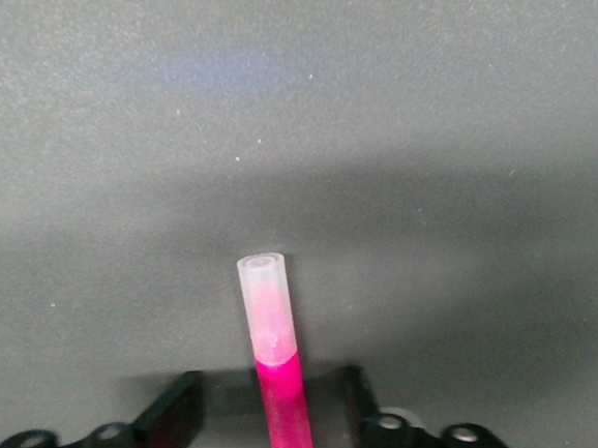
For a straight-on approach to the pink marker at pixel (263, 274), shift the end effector 1 millimeter to the left and 58 millimeters up.
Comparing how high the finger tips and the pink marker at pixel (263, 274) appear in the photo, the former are lower.
